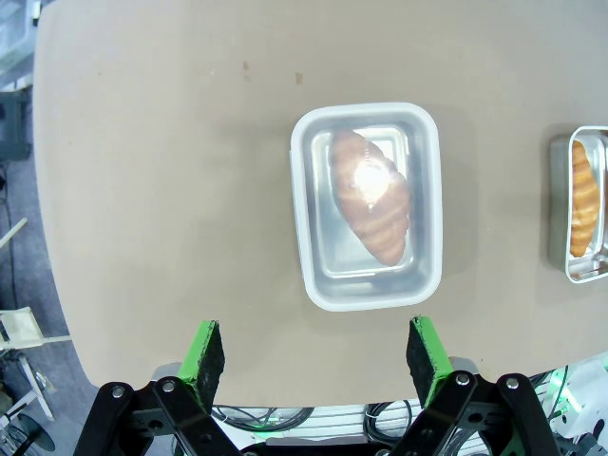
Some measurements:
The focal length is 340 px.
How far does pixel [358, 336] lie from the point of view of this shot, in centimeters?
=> 40.2 cm
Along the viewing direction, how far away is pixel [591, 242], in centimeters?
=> 35.7 cm
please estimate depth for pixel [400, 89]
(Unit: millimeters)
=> 334 mm
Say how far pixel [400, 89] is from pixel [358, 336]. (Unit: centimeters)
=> 28.8 cm
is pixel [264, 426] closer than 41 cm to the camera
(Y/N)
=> N
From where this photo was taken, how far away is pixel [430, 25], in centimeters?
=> 31.4 cm
